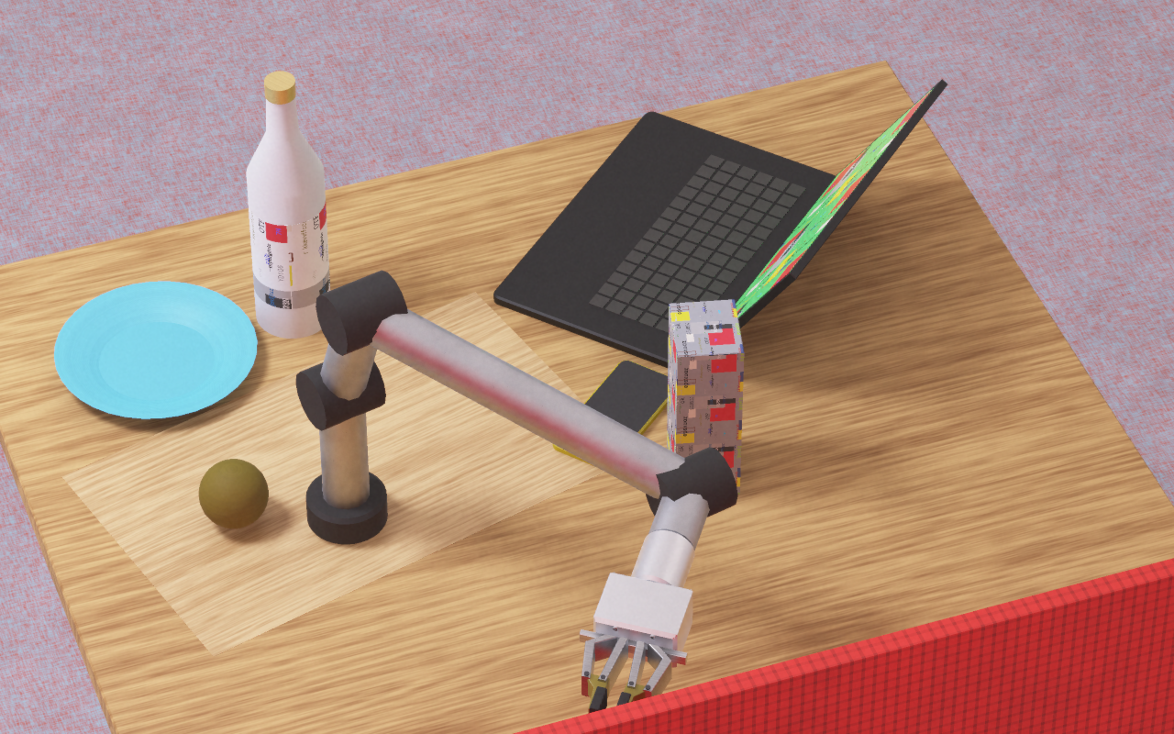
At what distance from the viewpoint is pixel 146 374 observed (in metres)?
4.503

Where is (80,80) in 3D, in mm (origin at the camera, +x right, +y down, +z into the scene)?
(-691, -391, 6207)

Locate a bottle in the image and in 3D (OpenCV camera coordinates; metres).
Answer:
(287, 219), at (-0.292, -0.144, 4.441)

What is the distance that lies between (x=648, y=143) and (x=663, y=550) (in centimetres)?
79.3

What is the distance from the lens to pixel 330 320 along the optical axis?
13.473ft

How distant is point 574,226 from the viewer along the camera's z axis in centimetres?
465.4

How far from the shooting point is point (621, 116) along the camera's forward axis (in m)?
6.150

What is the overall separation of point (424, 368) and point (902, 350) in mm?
625

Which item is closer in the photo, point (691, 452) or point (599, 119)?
point (691, 452)

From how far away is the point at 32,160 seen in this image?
19.961ft

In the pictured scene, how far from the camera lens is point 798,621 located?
13.978 feet

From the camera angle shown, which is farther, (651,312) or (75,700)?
(75,700)

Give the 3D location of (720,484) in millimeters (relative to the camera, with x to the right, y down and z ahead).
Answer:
(121, 107, 4124)

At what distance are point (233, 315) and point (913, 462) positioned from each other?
697 millimetres

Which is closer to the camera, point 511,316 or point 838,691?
point 838,691

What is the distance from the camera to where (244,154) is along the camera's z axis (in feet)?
19.987

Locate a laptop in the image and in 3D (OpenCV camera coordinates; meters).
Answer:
[686,231], at (0.102, -0.138, 4.646)

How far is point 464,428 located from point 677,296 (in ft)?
0.906

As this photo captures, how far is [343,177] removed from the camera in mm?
6057
